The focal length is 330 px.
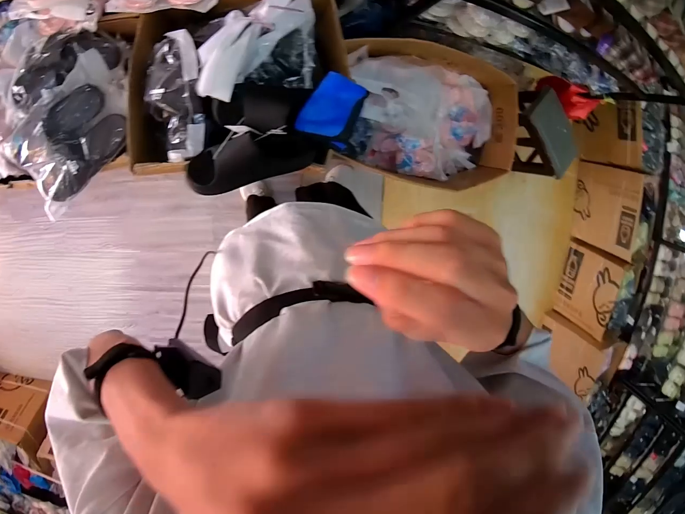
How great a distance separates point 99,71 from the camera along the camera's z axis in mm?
531

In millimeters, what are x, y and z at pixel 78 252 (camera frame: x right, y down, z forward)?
(-1343, -6, 1294)

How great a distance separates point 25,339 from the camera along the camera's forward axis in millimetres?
1216

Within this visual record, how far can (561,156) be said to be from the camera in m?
1.348

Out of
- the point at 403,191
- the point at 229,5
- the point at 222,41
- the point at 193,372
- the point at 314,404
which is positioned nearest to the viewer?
the point at 314,404

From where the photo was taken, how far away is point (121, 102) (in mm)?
609

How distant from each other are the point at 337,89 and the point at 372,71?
1.380 feet

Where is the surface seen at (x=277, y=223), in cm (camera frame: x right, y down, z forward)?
(-10.7, -5.6, 53.8)

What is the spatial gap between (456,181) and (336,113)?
814 mm

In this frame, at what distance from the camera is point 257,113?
578mm

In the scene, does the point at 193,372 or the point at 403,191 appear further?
the point at 403,191

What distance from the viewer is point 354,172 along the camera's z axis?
153.2cm

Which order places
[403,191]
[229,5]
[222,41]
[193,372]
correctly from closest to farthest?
[193,372] → [222,41] → [229,5] → [403,191]

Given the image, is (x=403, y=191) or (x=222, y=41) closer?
(x=222, y=41)

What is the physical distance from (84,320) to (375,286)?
188.3 centimetres

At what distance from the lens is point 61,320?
1313 mm

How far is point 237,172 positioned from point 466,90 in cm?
105.1

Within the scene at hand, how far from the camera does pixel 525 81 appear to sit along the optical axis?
1.565 m

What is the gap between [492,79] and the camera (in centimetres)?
107.5

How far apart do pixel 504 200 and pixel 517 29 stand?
1.619 metres

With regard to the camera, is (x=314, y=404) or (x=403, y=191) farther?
(x=403, y=191)

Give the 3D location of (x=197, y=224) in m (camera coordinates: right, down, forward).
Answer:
(-0.690, -0.153, 1.464)

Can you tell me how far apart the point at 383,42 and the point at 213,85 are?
70.9cm
